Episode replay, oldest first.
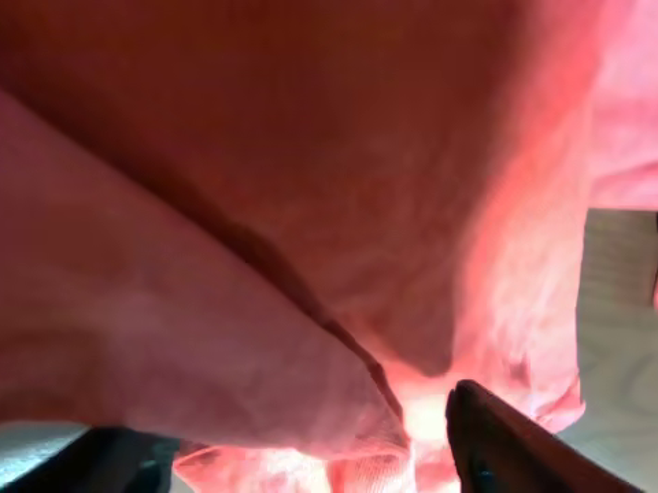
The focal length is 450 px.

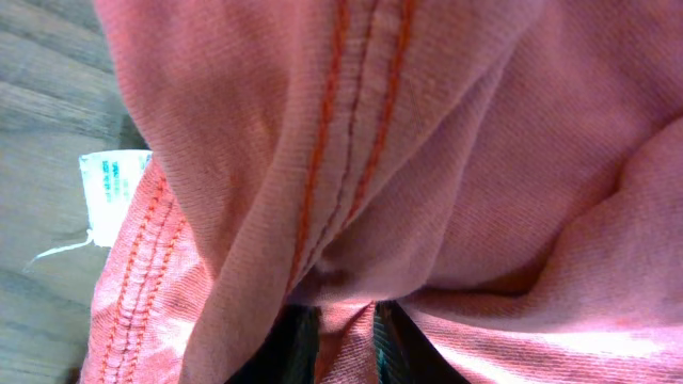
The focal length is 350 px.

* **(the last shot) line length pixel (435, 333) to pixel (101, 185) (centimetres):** 9
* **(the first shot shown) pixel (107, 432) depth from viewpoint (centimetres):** 7
